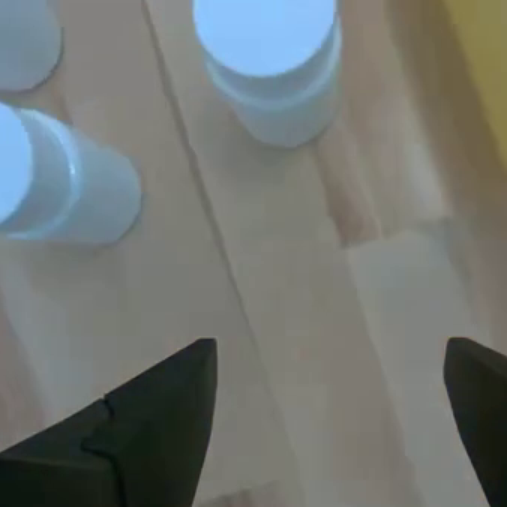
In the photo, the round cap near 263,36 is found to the left of the gripper.
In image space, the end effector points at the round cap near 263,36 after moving up.
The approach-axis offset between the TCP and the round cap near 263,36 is three centimetres.
